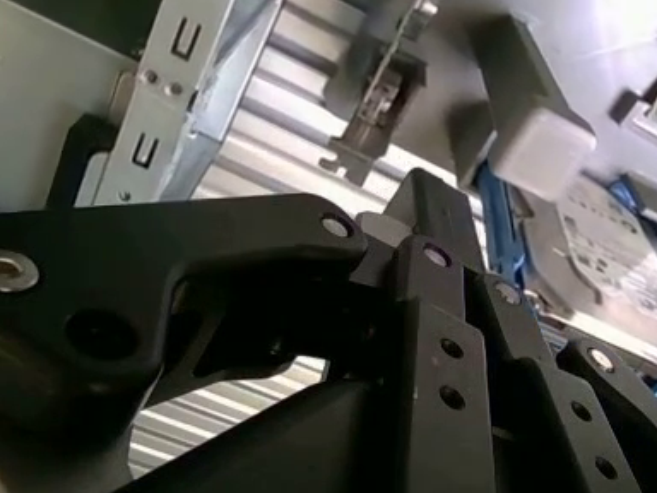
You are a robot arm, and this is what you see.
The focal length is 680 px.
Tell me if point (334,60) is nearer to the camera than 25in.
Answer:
Yes.
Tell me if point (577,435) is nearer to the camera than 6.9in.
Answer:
Yes.
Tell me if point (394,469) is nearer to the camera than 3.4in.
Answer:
Yes.
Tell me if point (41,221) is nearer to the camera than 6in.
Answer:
Yes.
